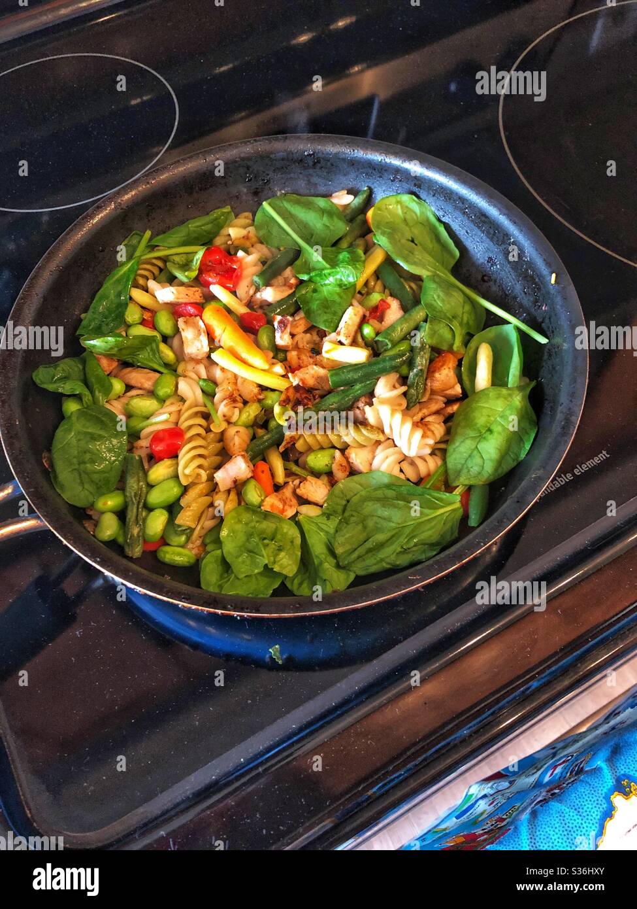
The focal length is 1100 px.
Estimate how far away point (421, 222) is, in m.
0.586
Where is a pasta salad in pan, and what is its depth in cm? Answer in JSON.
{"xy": [288, 394], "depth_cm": 55.7}
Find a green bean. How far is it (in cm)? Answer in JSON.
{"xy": [134, 505], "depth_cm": 52.5}
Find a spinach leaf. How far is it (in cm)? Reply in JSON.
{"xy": [395, 527], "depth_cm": 50.2}
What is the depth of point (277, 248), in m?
0.608
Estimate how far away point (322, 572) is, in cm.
49.9
